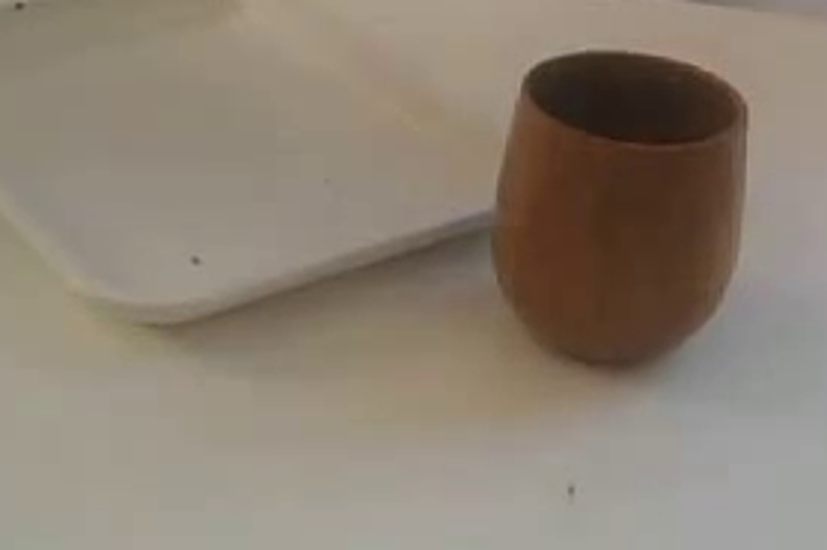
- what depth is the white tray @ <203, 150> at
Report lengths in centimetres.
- 53.5 centimetres
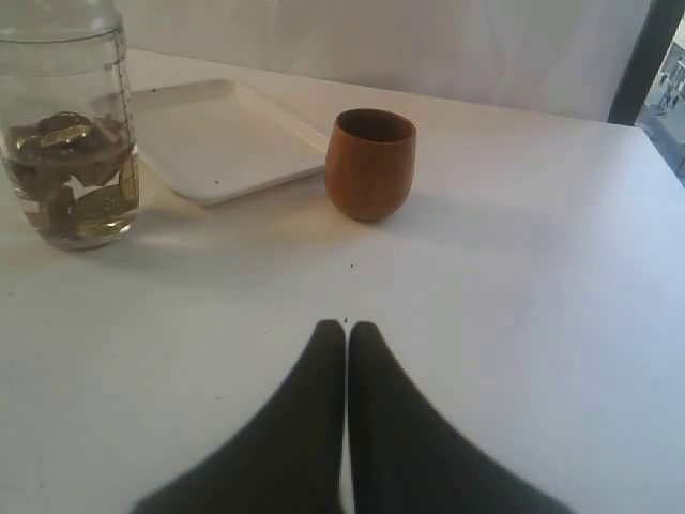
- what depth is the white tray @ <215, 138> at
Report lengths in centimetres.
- 54.0 centimetres
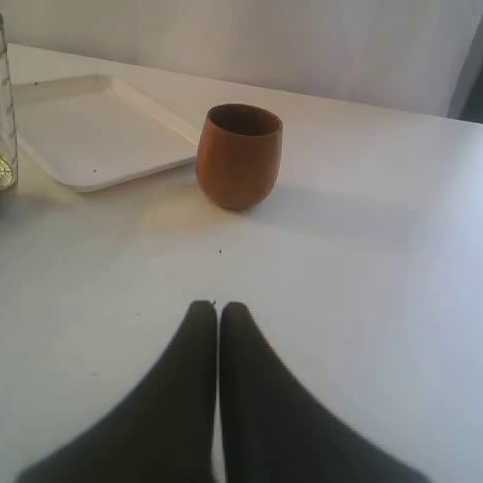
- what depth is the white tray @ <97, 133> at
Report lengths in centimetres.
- 53.5 centimetres
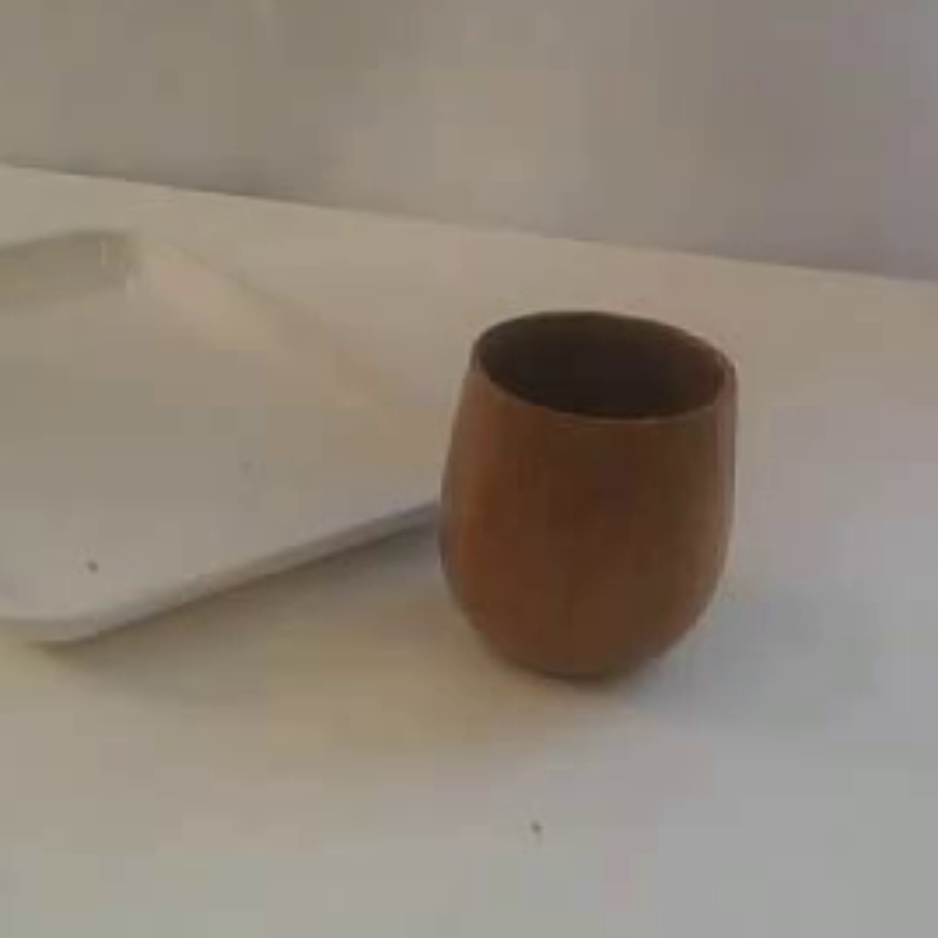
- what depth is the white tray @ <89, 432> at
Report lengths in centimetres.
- 53.8 centimetres
